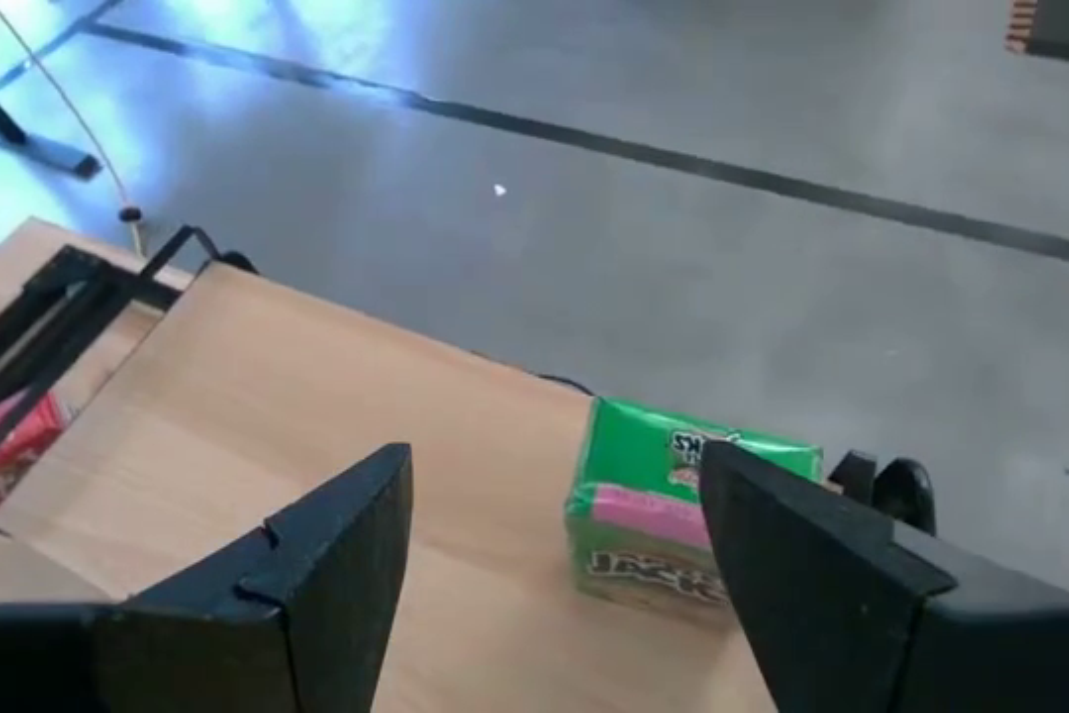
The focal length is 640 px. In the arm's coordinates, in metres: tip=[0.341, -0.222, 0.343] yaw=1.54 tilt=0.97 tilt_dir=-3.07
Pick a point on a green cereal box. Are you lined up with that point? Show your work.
Green cereal box: at (642, 561)
Going straight down, the gripper lands at: (595, 669)
Offset right in the picture ~ 0.019 m
Offset up in the picture ~ 0.020 m
Picture right, in the arm's axes = (cos(yaw), sin(yaw)) = (cos(1.54), sin(1.54)) = (0.031, 1.000)
Picture up, in the arm's axes = (-sin(yaw), cos(yaw)) = (-1.000, 0.031)
Move = offset right * picture right + offset up * picture up = 0.019 * (0.031, 1.000) + 0.020 * (-1.000, 0.031) = (-0.019, 0.020) m
Target = tip + move = (0.341, -0.222) + (-0.019, 0.020) = (0.322, -0.202) m
Length of the move = sqrt((-0.019)**2 + 0.020**2) = 0.028 m
Lined up (within 0.02 m)? 0.028 >= 0.02, so no
